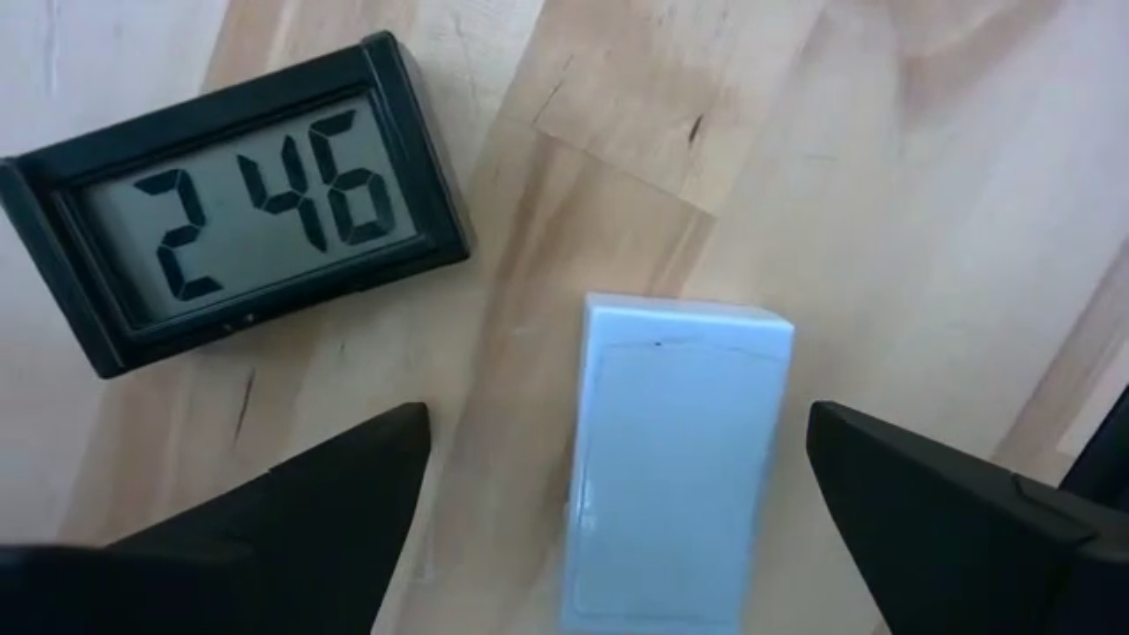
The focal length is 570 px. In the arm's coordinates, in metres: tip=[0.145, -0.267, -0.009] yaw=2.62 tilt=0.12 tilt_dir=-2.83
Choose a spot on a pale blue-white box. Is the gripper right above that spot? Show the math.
Pale blue-white box: pixel (672, 461)
Spot straight below the gripper: (622, 422)
Gap right in the image ≈ 0.005 m
Gap up in the image ≈ 0.001 m
Image right, in the arm's axes = (cos(yaw), sin(yaw)) = (cos(2.62), sin(2.62)) = (-0.867, 0.498)
Image up, in the arm's axes = (-sin(yaw), cos(yaw)) = (-0.498, -0.867)
Move = gap right * image right + gap up * image up = 0.005 * (-0.867, 0.498) + 0.001 * (-0.498, -0.867) = (-0.005, 0.002) m
Goal = tip + move = (0.145, -0.267) + (-0.005, 0.002) = (0.140, -0.265) m
Distance to move = sqrt((-0.005)^2 + 0.002^2) = 0.005 m
Lined up (within 0.02 m)? 0.005 < 0.02, so yes
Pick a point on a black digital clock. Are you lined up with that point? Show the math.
Black digital clock: pixel (239, 200)
Spot straight below the gripper: (622, 422)
Gap right in the image ≈ -0.060 m
Gap up in the image ≈ 0.043 m
Image right, in the arm's axes = (cos(yaw), sin(yaw)) = (cos(2.62), sin(2.62)) = (-0.867, 0.498)
Image up, in the arm's axes = (-sin(yaw), cos(yaw)) = (-0.498, -0.867)
Move = gap right * image right + gap up * image up = -0.060 * (-0.867, 0.498) + 0.043 * (-0.498, -0.867) = (0.031, -0.067) m
Goal = tip + move = (0.145, -0.267) + (0.031, -0.067) = (0.176, -0.334) m
Distance to move = sqrt(0.031^2 + (-0.067)^2) = 0.074 m
Lined up (within 0.02 m)? 0.074 >= 0.02, so no
